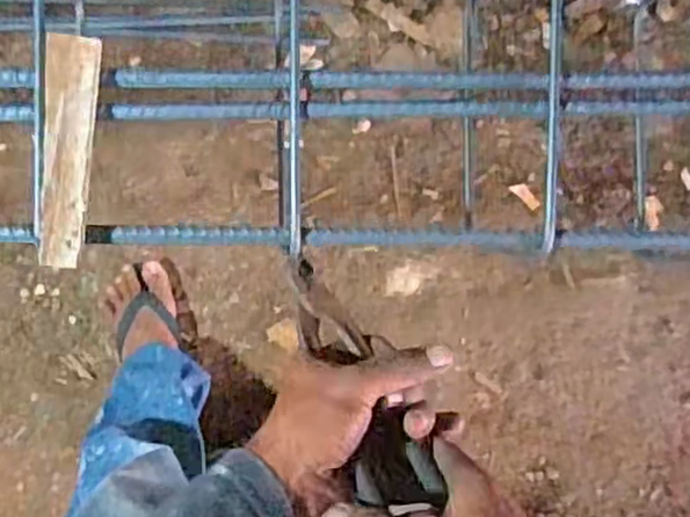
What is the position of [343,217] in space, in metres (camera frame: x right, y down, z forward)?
(-0.004, -0.066, 1.283)

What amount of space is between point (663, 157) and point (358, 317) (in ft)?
1.865

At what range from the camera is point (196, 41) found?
1.268 meters

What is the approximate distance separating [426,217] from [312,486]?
886 mm

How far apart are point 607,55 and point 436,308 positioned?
519 millimetres

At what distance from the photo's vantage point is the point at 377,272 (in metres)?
1.282

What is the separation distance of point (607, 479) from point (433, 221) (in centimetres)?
49.7

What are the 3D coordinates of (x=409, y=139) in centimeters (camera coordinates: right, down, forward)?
(10.3, -19.2, 130.0)

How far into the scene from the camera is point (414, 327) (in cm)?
128.4

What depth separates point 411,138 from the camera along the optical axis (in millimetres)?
1300

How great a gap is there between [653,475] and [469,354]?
1.175 feet

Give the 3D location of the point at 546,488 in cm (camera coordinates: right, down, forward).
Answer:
(32.0, 36.8, 130.8)

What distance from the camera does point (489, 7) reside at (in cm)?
132.4

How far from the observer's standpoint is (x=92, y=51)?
1.610 ft

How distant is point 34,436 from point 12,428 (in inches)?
1.45

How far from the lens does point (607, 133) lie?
4.349 ft

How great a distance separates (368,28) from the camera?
128.7 centimetres

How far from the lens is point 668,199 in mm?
1345
